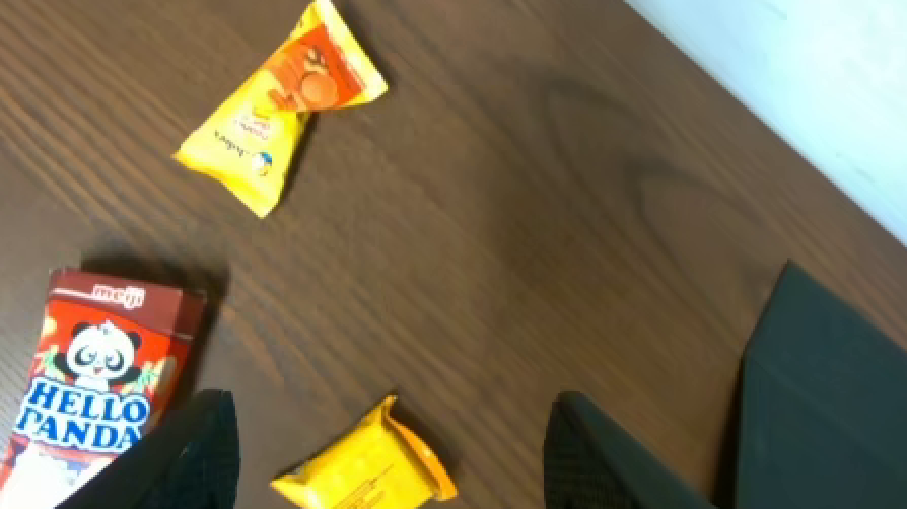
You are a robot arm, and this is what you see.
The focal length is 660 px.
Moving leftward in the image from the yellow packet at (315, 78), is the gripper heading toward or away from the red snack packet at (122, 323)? toward
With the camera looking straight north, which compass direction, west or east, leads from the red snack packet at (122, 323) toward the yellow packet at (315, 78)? east
